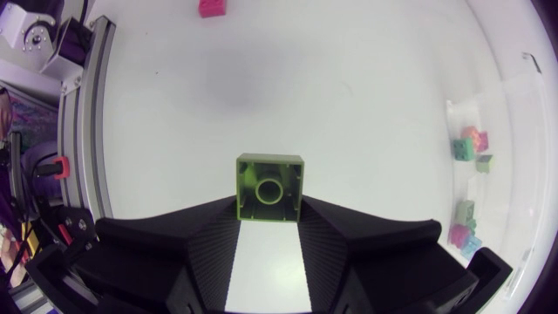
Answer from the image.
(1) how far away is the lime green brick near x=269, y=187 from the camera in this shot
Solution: approx. 9.4 cm
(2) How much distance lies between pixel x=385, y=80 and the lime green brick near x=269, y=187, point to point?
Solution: approx. 20.7 cm
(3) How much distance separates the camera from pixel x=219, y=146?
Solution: approx. 19.7 cm
